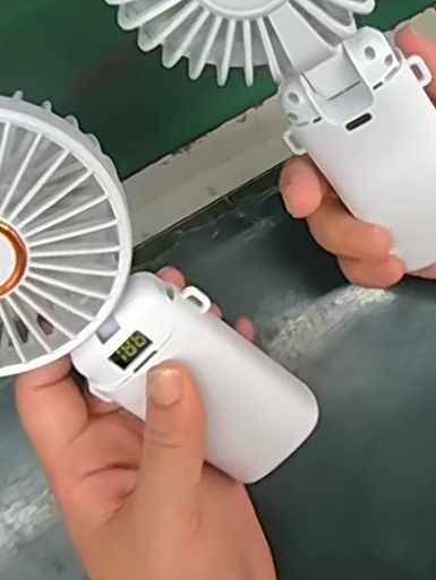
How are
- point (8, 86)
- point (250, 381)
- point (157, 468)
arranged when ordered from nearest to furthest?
1. point (157, 468)
2. point (250, 381)
3. point (8, 86)

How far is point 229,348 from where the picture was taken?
25.1 centimetres

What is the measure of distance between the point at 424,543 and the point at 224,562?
0.386 ft

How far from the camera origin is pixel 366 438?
32.2 centimetres

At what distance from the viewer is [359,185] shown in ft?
0.788

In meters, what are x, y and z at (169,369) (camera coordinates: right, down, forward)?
(-0.016, 0.025, 0.234)

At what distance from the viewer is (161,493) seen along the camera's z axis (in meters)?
0.231

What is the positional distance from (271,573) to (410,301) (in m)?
0.131

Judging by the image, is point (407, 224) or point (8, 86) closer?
point (407, 224)

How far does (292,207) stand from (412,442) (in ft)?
0.479

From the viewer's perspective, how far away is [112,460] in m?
0.255

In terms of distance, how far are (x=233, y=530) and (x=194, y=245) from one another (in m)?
0.123

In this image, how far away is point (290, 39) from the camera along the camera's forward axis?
0.190 meters

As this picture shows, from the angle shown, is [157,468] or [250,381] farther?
[250,381]

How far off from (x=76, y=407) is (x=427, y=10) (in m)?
0.265

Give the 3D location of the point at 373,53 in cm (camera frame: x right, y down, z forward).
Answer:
(4.9, -7.5, 20.7)

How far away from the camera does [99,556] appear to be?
243 millimetres

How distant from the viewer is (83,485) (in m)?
0.247

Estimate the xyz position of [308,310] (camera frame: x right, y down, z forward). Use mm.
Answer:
(42, 8, 324)

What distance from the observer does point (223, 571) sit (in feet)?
0.803

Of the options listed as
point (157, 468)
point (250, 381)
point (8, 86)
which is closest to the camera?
point (157, 468)

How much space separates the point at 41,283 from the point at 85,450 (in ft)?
0.237
